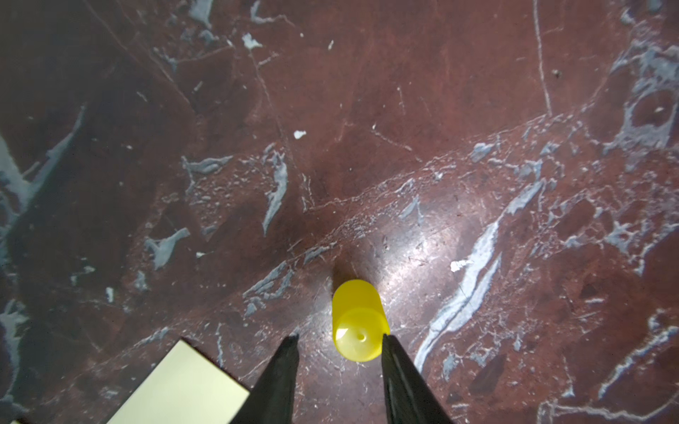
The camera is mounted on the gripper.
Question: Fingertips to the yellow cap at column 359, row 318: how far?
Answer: 1.3 cm

